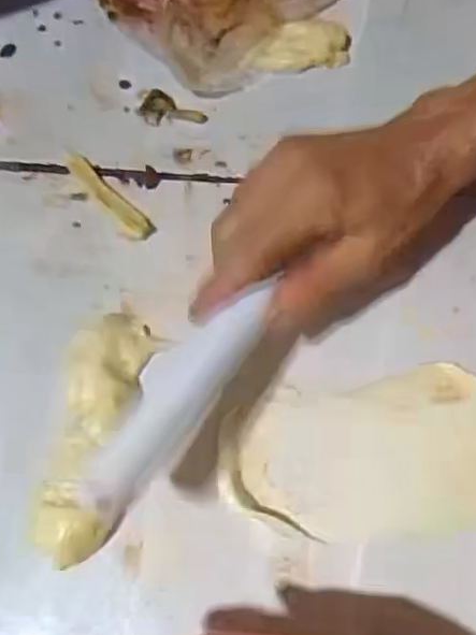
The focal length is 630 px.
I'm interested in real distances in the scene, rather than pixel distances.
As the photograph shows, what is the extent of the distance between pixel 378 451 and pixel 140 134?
0.249m

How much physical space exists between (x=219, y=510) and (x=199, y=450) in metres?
0.034

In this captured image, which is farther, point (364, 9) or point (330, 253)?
point (364, 9)

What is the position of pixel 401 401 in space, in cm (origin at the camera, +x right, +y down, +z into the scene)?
(9.0, 4.7, 34.2)

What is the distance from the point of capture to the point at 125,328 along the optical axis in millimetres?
371

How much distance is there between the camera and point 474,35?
0.495 metres

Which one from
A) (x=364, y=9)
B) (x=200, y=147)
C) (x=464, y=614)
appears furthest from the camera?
(x=364, y=9)

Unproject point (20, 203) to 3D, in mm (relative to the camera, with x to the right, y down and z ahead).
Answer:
(-136, -70, 413)

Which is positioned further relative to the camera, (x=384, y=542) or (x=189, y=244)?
(x=189, y=244)

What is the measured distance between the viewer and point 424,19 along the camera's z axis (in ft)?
1.601

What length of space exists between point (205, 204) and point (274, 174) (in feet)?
0.376

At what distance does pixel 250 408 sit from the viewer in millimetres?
336

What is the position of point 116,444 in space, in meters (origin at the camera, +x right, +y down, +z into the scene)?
(-0.066, 0.069, 0.339)

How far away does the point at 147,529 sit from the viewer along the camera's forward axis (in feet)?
1.074

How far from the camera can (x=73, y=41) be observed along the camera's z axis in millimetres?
462

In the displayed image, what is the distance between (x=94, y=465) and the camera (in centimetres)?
33.3

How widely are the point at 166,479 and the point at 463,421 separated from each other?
16.6 centimetres

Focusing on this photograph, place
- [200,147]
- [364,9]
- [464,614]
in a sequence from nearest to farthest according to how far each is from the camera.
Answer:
[464,614]
[200,147]
[364,9]

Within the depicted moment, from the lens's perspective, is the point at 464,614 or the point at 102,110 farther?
the point at 102,110

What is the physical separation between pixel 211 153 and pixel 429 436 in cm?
22.3

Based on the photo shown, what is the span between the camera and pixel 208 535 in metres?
0.324

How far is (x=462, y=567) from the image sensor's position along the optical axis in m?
0.312

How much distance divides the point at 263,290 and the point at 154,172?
0.495ft
